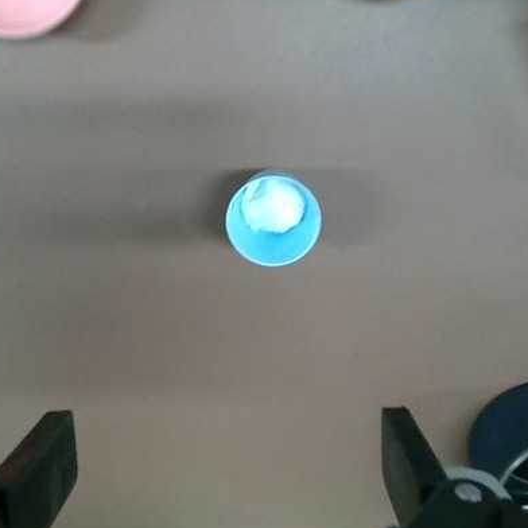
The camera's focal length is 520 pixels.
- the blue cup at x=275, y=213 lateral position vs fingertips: right 1 in
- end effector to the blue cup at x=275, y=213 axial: 12 in
